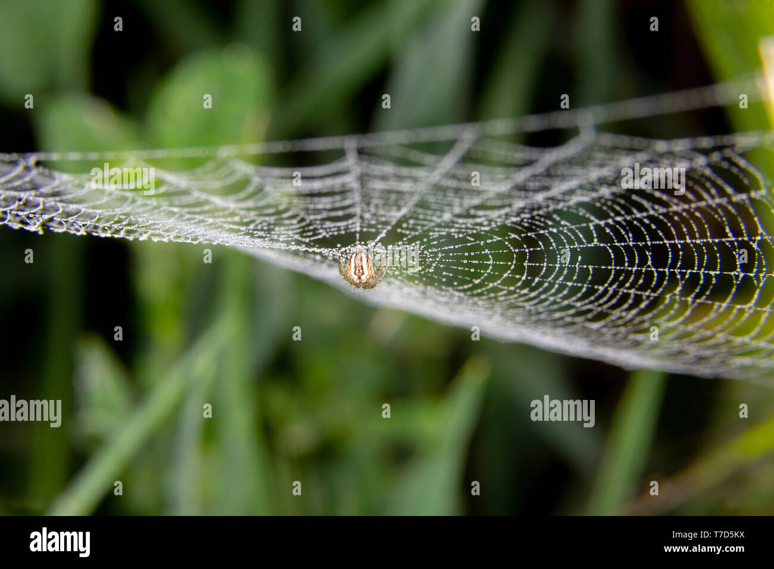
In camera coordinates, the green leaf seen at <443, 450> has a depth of 21 cm.
